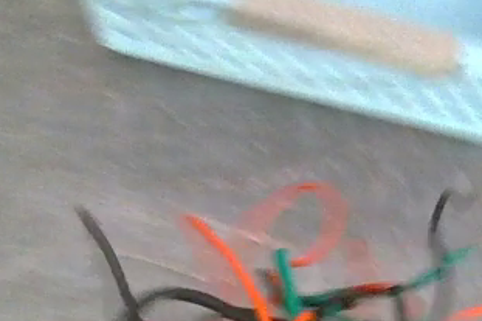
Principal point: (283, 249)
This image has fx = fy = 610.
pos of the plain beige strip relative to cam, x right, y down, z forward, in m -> [0.005, -0.076, 0.199]
